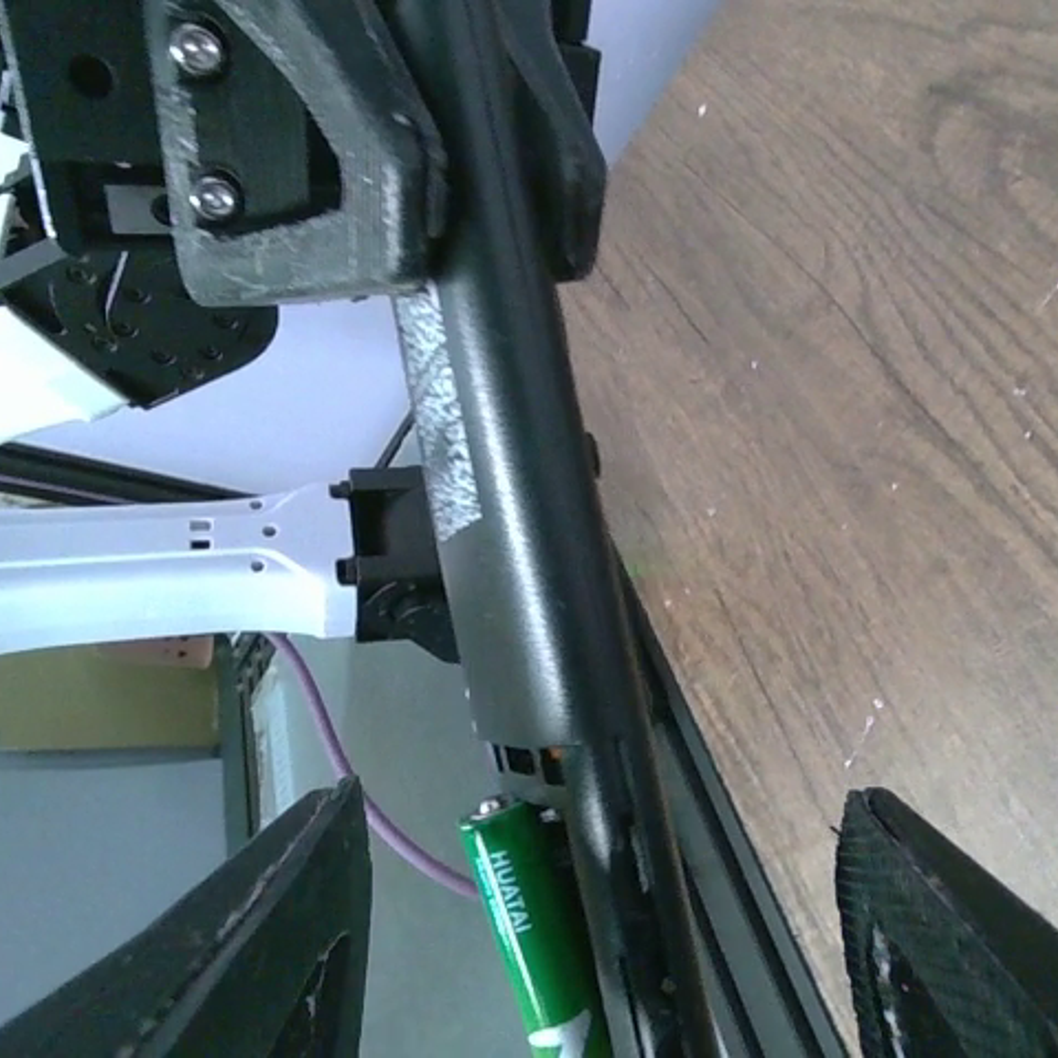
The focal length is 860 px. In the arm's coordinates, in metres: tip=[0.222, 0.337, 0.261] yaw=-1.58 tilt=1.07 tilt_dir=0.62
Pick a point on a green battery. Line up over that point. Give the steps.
Green battery: at (512, 843)
Going straight down, the gripper lands at: (667, 839)
Gap right in the image ≈ -0.020 m
Gap up in the image ≈ 0.000 m
Image right, in the arm's axes = (cos(yaw), sin(yaw)) = (cos(-1.58), sin(-1.58)) = (-0.009, -1.000)
Image up, in the arm's axes = (-sin(yaw), cos(yaw)) = (1.000, -0.009)
Move = gap right × image right + gap up × image up = -0.020 × (-0.009, -1.000) + 0.000 × (1.000, -0.009) = (0.000, 0.020) m
Goal = tip + move = (0.222, 0.337) + (0.000, 0.020) = (0.222, 0.357) m
Length of the move = √(0.000² + 0.020²) = 0.02000 m
Lined up before the move (within 0.02 m)? 0.02000 ≥ 0.02, so no
